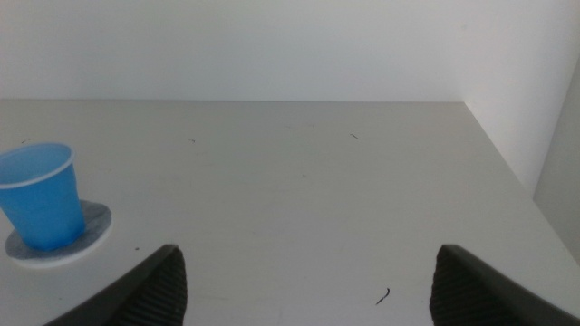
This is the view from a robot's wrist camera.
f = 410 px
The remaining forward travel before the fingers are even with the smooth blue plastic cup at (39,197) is one hundred ninety-four millimetres.
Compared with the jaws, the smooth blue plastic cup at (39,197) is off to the left.
